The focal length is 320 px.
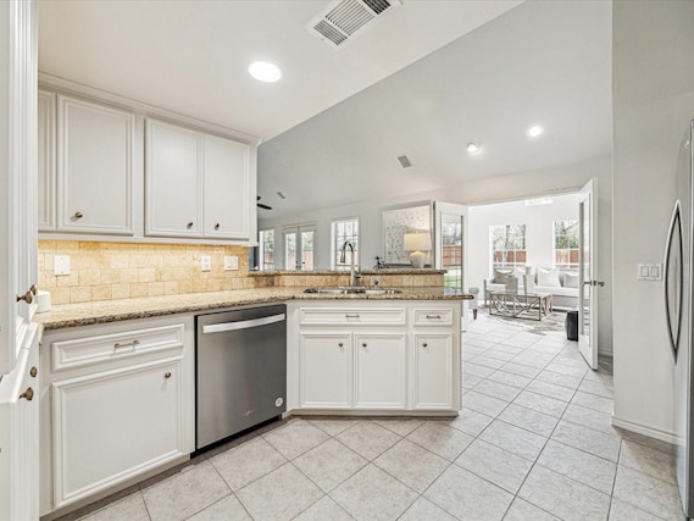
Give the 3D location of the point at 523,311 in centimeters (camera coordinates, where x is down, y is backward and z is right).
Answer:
(105, -660, 363)

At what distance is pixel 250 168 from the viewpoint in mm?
2688

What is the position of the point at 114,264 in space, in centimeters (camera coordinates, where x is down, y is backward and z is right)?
(3, -215, -155)

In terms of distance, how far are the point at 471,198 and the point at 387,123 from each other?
187cm

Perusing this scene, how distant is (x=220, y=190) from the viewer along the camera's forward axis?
8.16ft

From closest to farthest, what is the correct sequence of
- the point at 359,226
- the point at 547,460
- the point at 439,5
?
1. the point at 439,5
2. the point at 547,460
3. the point at 359,226

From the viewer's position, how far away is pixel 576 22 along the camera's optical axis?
2795 millimetres

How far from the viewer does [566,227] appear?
7609 mm

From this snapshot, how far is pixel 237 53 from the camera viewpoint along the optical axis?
1.72m

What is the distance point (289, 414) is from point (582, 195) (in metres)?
4.07

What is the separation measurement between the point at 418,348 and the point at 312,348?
0.75 metres

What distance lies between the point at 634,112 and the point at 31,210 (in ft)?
10.7

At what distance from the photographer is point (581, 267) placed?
3.87 m

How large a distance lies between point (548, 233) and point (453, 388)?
7.06 metres

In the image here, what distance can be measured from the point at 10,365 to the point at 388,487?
1.64m

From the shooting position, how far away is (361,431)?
219 centimetres

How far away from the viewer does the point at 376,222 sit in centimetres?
666

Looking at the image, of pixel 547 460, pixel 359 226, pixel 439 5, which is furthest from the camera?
pixel 359 226

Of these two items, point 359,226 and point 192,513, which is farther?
point 359,226

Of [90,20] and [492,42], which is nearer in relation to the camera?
[90,20]

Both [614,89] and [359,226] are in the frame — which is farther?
[359,226]

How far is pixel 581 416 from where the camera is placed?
239cm

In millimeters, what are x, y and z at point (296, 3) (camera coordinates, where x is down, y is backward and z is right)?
(-1137, -1427, -220)
